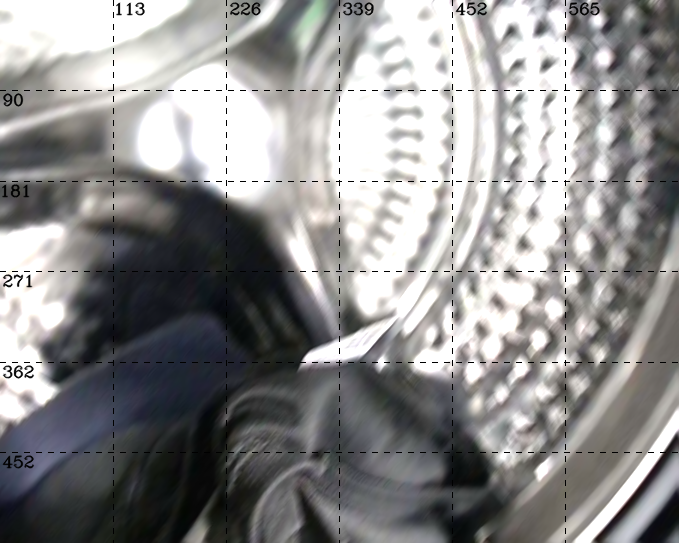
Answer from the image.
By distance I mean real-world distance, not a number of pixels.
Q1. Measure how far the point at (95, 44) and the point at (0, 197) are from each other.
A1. 108 mm

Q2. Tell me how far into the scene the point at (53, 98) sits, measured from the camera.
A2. 116 mm

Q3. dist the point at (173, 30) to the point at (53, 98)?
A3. 77 mm

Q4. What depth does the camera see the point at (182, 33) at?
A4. 137 mm

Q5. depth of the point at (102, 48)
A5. 121 mm

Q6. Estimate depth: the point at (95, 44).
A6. 118 mm

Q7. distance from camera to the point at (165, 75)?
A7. 140 mm

